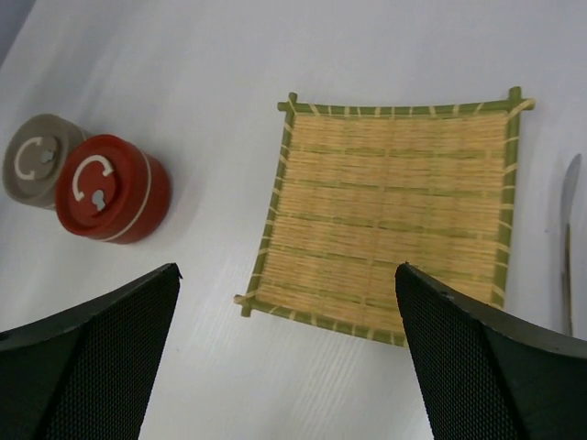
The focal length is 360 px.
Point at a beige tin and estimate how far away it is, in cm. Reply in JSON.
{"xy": [37, 161], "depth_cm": 43.1}
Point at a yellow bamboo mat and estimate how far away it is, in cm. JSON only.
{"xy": [390, 229], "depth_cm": 31.6}
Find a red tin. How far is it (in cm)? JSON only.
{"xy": [105, 187], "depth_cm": 37.6}
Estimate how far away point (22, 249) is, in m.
0.503
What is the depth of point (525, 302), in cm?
26.6
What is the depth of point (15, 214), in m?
0.527
